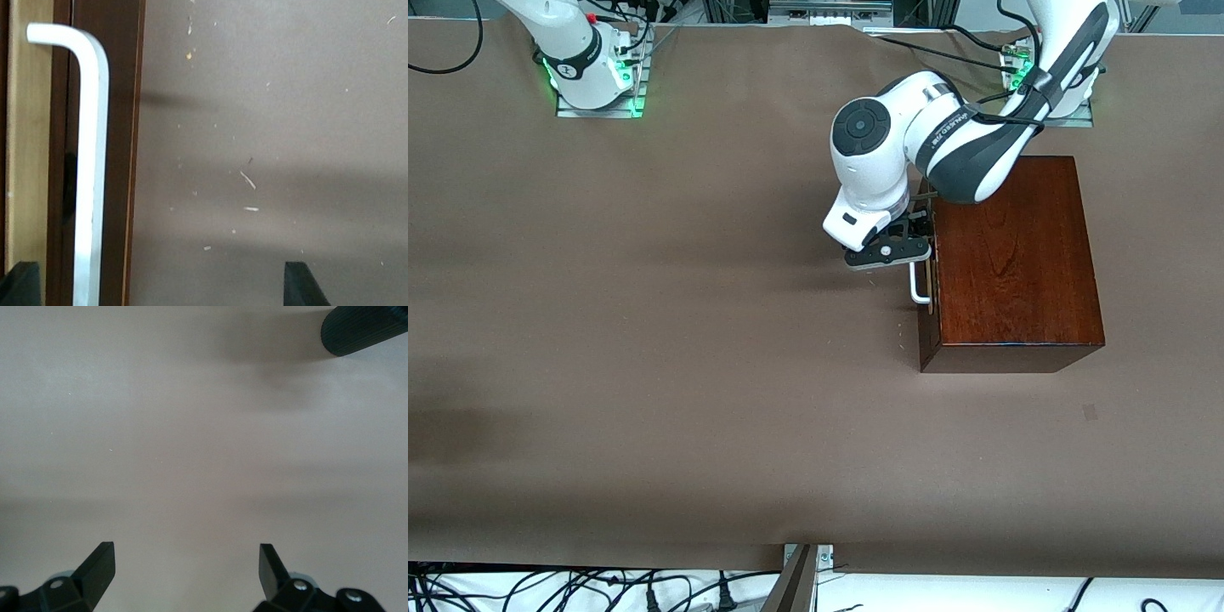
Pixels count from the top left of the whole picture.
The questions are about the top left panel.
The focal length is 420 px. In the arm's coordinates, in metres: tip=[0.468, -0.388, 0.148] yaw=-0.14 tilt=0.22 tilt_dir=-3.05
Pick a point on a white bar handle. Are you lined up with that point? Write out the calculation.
White bar handle: pixel (89, 211)
Where the gripper would land: (218, 173)
Gap right in the image: about -0.029 m
Gap up in the image: about 0.026 m (as if seen from straight overhead; perspective puts the point's pixel below the landing spot)
Image right, in the arm's axes = (cos(yaw), sin(yaw)) = (cos(-0.14), sin(-0.14)) = (0.990, -0.140)
Image up, in the arm's axes = (-sin(yaw), cos(yaw)) = (0.140, 0.990)
Move = gap right * image right + gap up * image up = -0.029 * (0.990, -0.140) + 0.026 * (0.140, 0.990) = (-0.025, 0.030) m
New position = tip + move = (0.468, -0.388) + (-0.025, 0.030) = (0.443, -0.358) m
Distance to move = sqrt((-0.025)^2 + 0.030^2) = 0.039 m
Lined up (within 0.02 m)? 0.039 >= 0.02, so no
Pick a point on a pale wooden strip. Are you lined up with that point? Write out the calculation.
Pale wooden strip: pixel (28, 136)
Where the gripper would land: (218, 173)
Gap right in the image: about -0.055 m
Gap up in the image: about 0.056 m
Image right, in the arm's axes = (cos(yaw), sin(yaw)) = (cos(-0.14), sin(-0.14)) = (0.990, -0.140)
Image up, in the arm's axes = (-sin(yaw), cos(yaw)) = (0.140, 0.990)
Move = gap right * image right + gap up * image up = -0.055 * (0.990, -0.140) + 0.056 * (0.140, 0.990) = (-0.047, 0.063) m
New position = tip + move = (0.468, -0.388) + (-0.047, 0.063) = (0.421, -0.325) m
Distance to move = sqrt((-0.047)^2 + 0.063^2) = 0.079 m
Lined up (within 0.02 m)? 0.079 >= 0.02, so no
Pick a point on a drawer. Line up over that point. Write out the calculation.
Drawer: pixel (105, 72)
Where the gripper would land: (218, 173)
Gap right in the image: about -0.023 m
Gap up in the image: about 0.081 m
Image right, in the arm's axes = (cos(yaw), sin(yaw)) = (cos(-0.14), sin(-0.14)) = (0.990, -0.140)
Image up, in the arm's axes = (-sin(yaw), cos(yaw)) = (0.140, 0.990)
Move = gap right * image right + gap up * image up = -0.023 * (0.990, -0.140) + 0.081 * (0.140, 0.990) = (-0.011, 0.083) m
New position = tip + move = (0.468, -0.388) + (-0.011, 0.083) = (0.457, -0.305) m
Distance to move = sqrt((-0.011)^2 + 0.083^2) = 0.084 m
Lined up already (within 0.02 m)? 0.084 >= 0.02, so no
